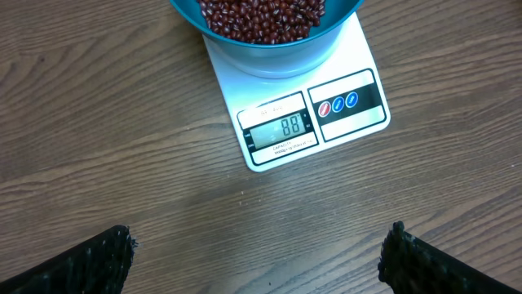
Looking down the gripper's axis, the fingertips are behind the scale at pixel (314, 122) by 6.9 inches.
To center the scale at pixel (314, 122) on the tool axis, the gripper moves 2.0 inches to the right and 0.8 inches down.
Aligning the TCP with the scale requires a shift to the right.
